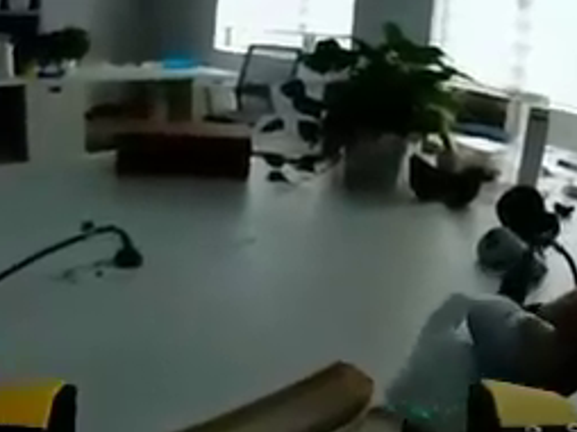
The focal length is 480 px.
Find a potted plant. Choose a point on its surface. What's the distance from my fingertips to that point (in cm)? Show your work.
Where the fingertips would meet: pixel (284, 356), depth: about 12.4 cm
Potted plant: pixel (385, 101), depth: about 105.8 cm
Forward = object depth - fingertip depth = 105.8 - 12.4 = 93.4 cm
Right of the fingertips: about 20.7 cm
Down from the fingertips: about -20.5 cm
Total distance = sqrt(forward^2 + right^2 + down^2) = sqrt(93.4^2 + 20.7^2 + (-20.5)^2) = 97.8 cm
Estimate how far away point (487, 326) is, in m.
0.185
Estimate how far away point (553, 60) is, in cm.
241.1
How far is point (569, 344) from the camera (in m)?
0.226
